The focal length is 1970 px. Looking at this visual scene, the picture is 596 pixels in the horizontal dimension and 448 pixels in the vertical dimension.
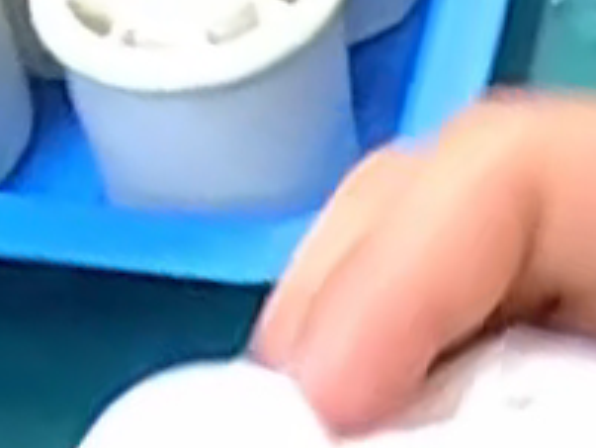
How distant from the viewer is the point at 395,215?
0.708 ft

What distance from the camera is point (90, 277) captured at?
1.144 feet

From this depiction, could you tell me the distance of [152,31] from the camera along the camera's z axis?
1.153ft

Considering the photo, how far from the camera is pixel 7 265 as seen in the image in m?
0.35

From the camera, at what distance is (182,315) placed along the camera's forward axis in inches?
13.73

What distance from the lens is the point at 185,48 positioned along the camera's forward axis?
34.7 cm
